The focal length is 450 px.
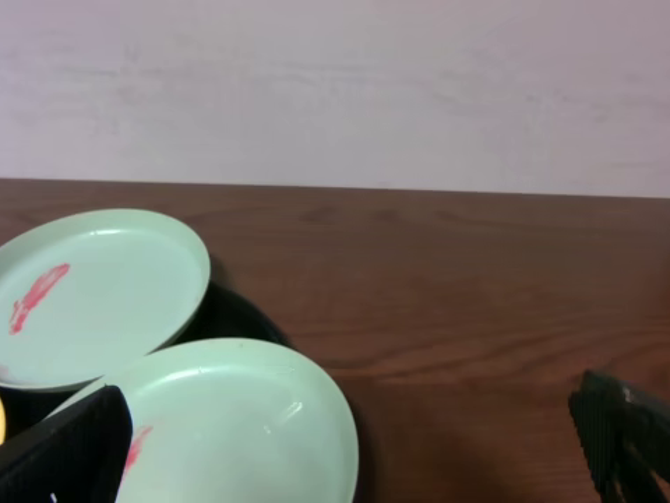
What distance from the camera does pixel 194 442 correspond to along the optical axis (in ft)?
0.878

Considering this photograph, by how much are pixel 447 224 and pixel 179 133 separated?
35.6 centimetres

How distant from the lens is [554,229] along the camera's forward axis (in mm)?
552

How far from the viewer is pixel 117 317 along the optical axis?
0.349 meters

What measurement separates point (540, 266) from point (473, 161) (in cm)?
19.7

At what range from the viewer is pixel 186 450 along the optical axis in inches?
10.37

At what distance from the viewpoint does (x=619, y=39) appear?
1.772 ft

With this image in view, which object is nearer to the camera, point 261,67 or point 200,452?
point 200,452

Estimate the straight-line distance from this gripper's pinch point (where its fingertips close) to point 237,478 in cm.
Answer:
18.9

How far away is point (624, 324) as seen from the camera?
15.69 inches

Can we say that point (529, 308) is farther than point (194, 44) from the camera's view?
No

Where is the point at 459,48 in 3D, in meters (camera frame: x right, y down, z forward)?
(0.150, -0.244, 0.538)

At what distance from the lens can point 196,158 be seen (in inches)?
23.43

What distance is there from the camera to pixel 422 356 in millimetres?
352

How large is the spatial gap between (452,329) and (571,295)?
13.9cm

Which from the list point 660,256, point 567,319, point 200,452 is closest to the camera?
point 200,452

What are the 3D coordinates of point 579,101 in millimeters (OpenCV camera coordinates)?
(316, -193, 576)

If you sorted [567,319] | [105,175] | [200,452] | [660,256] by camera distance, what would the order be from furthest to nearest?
[105,175] → [660,256] → [567,319] → [200,452]

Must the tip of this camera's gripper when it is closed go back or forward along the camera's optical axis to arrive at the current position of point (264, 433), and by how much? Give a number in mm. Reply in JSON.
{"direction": "forward", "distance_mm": 176}

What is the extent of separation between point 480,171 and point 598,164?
0.165 meters

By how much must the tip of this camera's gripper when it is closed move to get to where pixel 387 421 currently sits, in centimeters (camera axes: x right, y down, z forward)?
(3.4, 7.8, 20.5)

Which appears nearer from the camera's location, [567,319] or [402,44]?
[567,319]

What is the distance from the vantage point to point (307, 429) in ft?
0.886

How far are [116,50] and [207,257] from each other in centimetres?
31.8

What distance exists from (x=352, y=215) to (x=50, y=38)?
0.400 m

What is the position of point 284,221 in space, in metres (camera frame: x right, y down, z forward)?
(-0.060, -0.035, 0.535)

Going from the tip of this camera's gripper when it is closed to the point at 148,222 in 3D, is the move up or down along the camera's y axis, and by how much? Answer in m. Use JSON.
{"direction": "up", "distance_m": 0.061}
